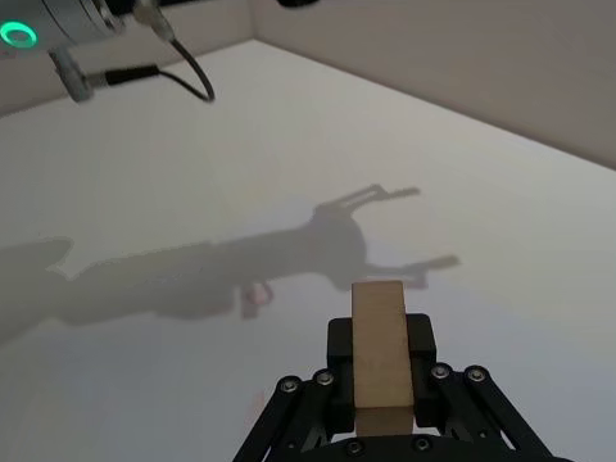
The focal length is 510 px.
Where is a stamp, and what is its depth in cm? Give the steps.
Position in the image: (380, 356)
Edge pixels: (353, 358), (411, 356)
Size in the image = √((411 - 353)² + (358 - 356)²) = 58 px
Actual size ≈ 1.7 cm
Distance from the camera = focal length × actual size / size in the image = 510 × 1.7 / 58 = 14.9 cm
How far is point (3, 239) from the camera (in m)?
0.391
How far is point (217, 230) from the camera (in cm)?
38.6
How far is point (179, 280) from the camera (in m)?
0.344
